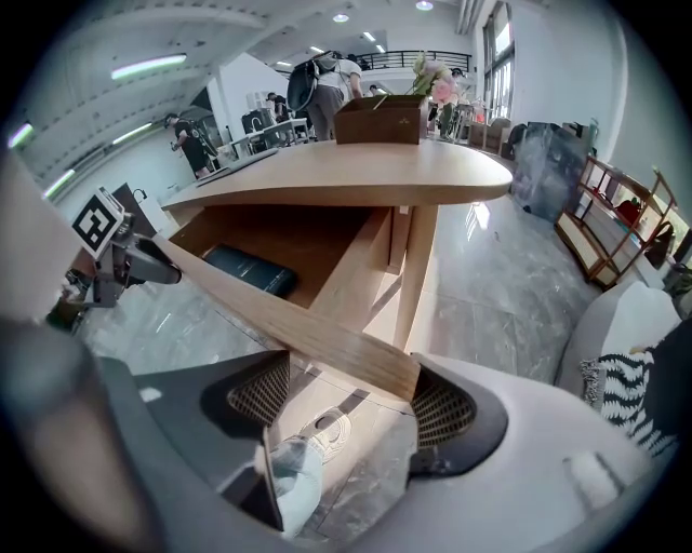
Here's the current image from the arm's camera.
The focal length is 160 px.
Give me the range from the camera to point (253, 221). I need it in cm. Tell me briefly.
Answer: From where the picture was taken, point (253, 221) is about 29cm away.
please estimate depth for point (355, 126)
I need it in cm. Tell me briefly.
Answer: From the viewpoint of this photo, point (355, 126) is 28cm away.
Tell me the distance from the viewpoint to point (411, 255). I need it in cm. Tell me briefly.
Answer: The range from the camera to point (411, 255) is 19cm.
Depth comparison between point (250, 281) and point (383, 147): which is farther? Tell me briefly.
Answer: Of the two, point (250, 281) and point (383, 147), the farther is point (383, 147).
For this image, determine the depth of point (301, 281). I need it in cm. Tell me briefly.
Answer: Point (301, 281) has a depth from the camera of 16cm.
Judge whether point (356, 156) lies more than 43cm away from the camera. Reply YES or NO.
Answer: NO
